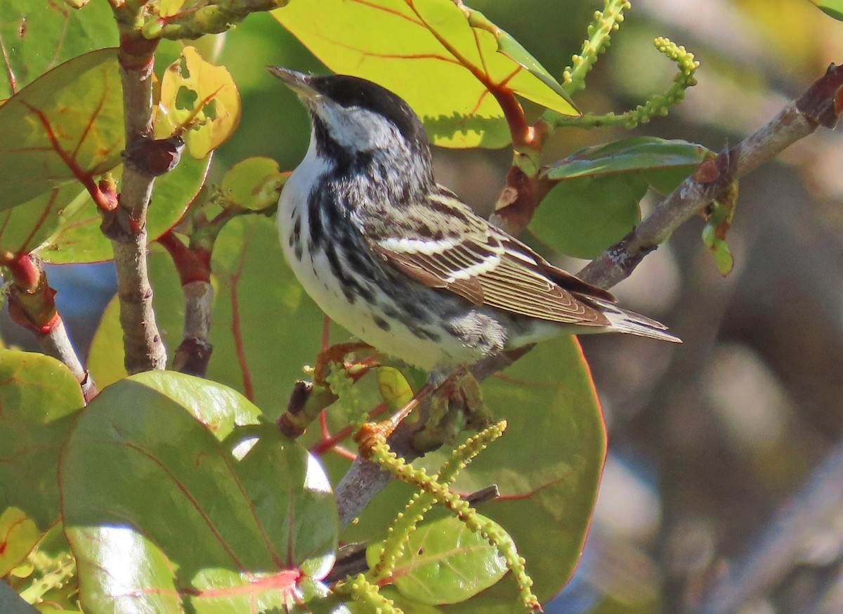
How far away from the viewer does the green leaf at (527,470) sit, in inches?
The green leaf at (527,470) sits about 15.7 inches away.
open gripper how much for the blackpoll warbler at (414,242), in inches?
It's about 2.0 inches across.
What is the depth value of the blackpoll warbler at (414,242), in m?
0.489 meters.
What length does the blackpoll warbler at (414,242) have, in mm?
close to 147 millimeters
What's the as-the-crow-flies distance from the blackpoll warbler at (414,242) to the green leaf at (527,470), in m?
Somewhere around 0.112 meters.
